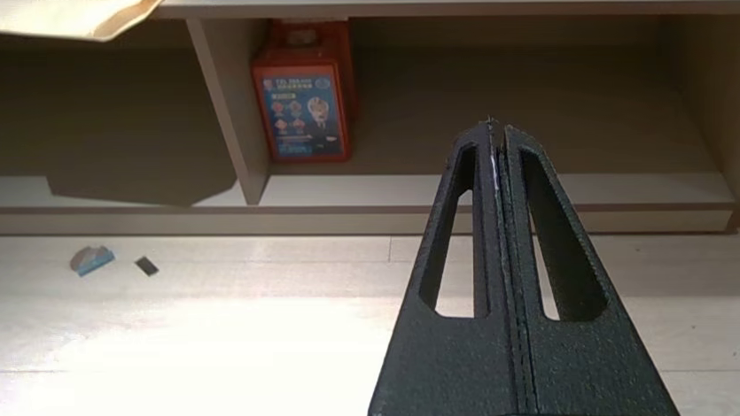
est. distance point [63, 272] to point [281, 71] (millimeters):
488
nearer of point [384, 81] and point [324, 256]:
point [324, 256]
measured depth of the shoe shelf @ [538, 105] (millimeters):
1074
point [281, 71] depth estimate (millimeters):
909
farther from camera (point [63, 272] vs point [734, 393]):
point [63, 272]
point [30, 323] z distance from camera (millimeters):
948
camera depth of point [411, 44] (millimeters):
1257
